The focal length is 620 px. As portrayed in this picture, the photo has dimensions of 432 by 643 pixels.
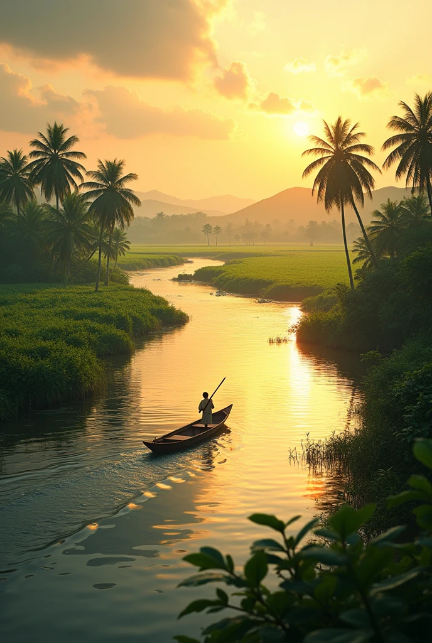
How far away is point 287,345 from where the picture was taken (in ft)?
134

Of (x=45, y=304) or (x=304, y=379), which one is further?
(x=45, y=304)

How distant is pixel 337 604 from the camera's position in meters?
2.56

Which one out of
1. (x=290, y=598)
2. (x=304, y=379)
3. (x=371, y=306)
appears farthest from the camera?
(x=371, y=306)

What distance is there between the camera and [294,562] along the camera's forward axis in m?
2.69

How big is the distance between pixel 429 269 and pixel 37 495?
71.3 ft

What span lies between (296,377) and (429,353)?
9.74 metres

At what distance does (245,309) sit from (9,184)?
32598mm

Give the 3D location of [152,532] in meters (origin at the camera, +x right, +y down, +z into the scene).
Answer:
(-1.42, 4.69, 13.72)

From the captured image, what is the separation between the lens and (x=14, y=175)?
71.7 m

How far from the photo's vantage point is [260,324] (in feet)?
161

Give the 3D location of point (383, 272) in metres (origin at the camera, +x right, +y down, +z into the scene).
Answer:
(10.52, -3.09, 38.59)

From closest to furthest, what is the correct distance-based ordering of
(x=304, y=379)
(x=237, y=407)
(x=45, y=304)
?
(x=237, y=407), (x=304, y=379), (x=45, y=304)

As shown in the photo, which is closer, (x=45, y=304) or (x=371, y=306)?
(x=371, y=306)

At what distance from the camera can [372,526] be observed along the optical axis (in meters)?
13.2

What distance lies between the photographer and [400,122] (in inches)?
1670

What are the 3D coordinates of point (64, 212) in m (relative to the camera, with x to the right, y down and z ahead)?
(-16.15, -11.65, 65.88)

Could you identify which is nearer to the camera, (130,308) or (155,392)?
(155,392)

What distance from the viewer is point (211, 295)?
72938 mm

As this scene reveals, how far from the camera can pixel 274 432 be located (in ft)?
71.5

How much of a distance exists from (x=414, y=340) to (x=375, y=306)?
28.9 feet

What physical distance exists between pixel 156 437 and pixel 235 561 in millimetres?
8635

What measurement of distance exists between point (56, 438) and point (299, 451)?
8130mm
